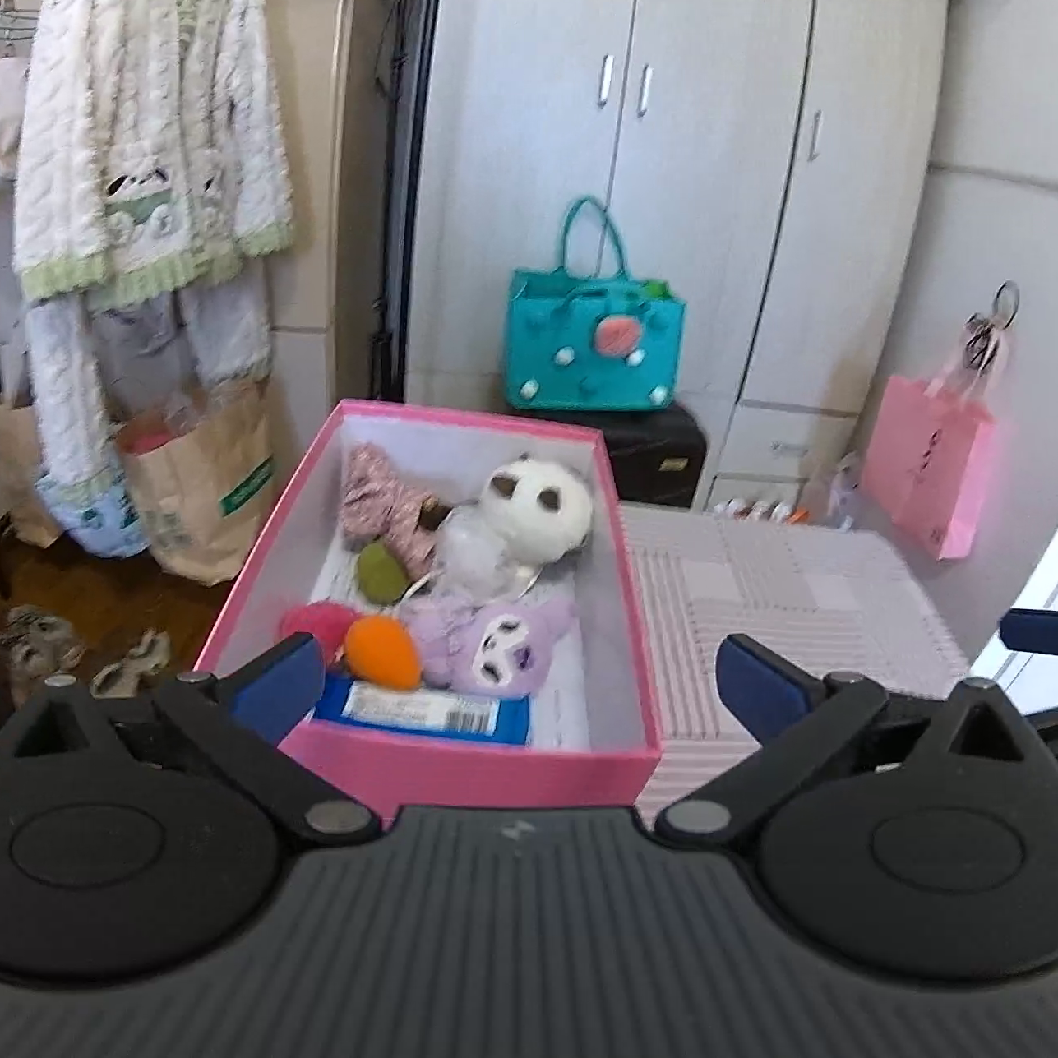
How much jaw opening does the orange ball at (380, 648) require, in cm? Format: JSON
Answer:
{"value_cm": 4}
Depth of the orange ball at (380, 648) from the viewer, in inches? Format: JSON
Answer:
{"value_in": 13}
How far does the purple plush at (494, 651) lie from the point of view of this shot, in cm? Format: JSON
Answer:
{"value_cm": 36}
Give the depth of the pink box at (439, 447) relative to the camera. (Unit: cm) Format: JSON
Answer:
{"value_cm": 47}
